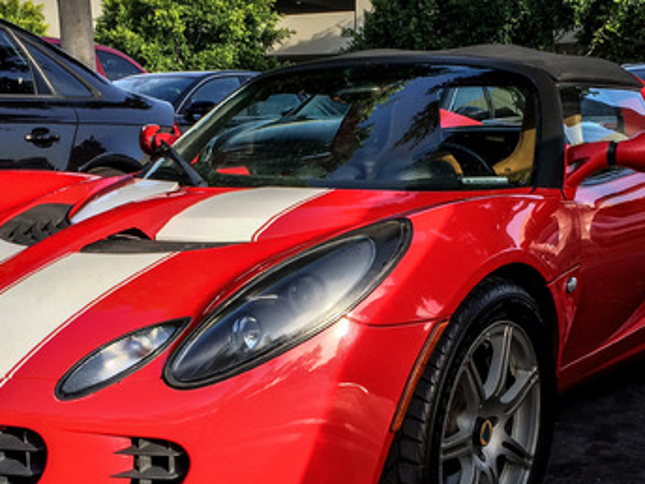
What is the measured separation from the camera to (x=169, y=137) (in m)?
3.81

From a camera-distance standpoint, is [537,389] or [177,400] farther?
[537,389]

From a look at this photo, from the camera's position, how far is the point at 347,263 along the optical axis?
7.29ft

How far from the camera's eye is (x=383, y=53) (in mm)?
3439

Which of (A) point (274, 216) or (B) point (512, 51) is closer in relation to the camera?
(A) point (274, 216)

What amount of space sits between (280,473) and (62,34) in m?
10.1

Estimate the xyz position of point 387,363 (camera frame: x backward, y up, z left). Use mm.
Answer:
(-2113, -255, -136)

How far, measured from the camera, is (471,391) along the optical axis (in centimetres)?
245

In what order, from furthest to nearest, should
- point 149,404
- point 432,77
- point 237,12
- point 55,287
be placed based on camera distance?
point 237,12
point 432,77
point 55,287
point 149,404

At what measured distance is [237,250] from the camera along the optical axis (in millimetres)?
2402

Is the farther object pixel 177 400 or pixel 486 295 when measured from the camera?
pixel 486 295

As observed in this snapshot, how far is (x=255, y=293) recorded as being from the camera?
7.08ft

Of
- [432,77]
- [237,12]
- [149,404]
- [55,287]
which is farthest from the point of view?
[237,12]

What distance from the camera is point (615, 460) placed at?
326cm

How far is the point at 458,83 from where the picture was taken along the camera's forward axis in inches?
124

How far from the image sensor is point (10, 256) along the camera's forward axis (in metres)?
2.65

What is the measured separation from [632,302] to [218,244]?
1.58 m

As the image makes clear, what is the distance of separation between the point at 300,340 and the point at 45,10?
43947 mm

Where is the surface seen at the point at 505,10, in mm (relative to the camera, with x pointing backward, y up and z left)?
(-25232, 5754, -4546)

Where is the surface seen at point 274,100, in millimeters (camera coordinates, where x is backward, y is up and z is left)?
(-3476, 486, 165)

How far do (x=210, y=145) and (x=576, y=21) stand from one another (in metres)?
19.9

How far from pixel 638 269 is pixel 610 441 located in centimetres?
61

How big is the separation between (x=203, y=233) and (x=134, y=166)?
3.16 metres
